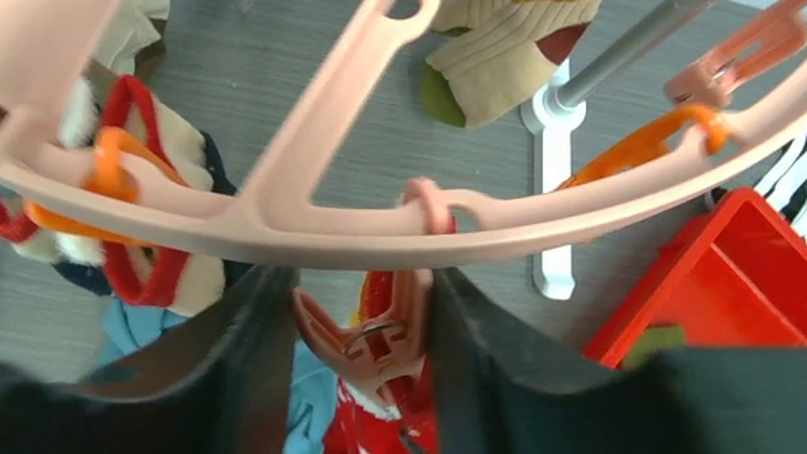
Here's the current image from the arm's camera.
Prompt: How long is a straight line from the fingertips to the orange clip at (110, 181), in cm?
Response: Estimated at 6.9 centimeters.

